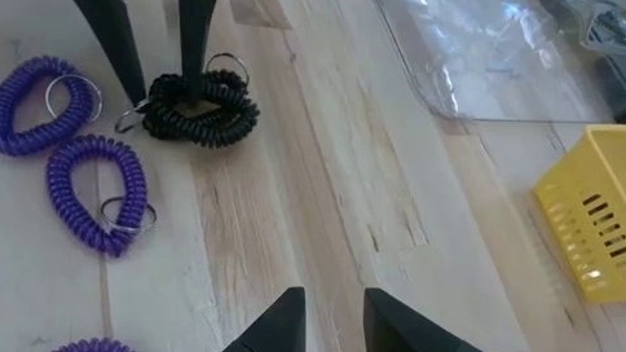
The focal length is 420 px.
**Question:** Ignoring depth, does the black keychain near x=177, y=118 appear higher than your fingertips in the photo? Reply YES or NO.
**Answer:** YES

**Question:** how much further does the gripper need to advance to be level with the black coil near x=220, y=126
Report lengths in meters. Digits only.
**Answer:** 0.12

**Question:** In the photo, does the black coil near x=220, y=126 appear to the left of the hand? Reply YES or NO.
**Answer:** YES

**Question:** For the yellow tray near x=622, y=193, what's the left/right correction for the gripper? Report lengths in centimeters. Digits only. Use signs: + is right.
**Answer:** +18

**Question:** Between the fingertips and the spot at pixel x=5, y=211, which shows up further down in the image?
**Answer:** the fingertips

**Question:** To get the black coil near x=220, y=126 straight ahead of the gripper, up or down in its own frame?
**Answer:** up

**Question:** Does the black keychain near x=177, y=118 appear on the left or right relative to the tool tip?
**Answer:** left

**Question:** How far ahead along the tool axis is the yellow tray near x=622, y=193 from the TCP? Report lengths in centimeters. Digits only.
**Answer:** 14

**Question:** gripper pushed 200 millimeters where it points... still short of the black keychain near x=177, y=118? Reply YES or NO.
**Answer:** NO

